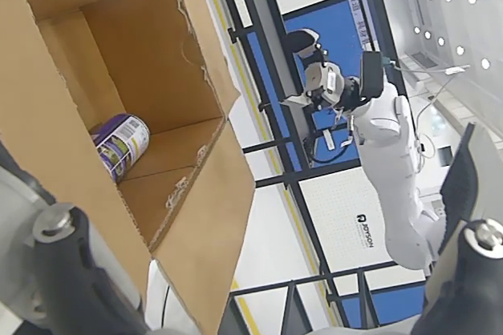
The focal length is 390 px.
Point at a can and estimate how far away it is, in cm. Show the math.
Position in the image: (122, 139)
Endpoints: (106, 121), (136, 161)
Apparent size = √((136 - 106)² + (161 - 121)²) = 50 px
Actual size ≈ 6.4 cm
Depth = focal length × actual size / apparent size = 390 × 6.4 / 50 = 49.9 cm
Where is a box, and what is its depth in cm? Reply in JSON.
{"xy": [94, 33], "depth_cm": 56.3}
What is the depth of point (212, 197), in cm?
46.2
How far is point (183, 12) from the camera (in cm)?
54.4
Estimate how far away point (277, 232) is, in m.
3.180
